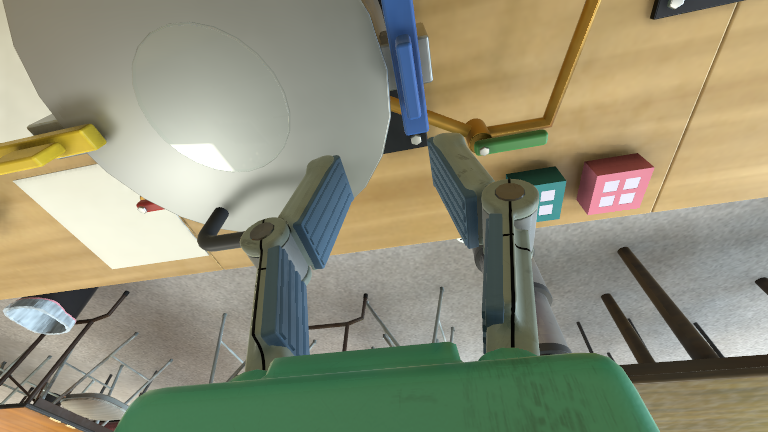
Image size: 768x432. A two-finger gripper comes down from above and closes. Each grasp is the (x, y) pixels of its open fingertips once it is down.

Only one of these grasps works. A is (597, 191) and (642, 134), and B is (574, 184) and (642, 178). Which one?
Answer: B

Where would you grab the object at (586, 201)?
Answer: [[575, 206], [614, 153]]

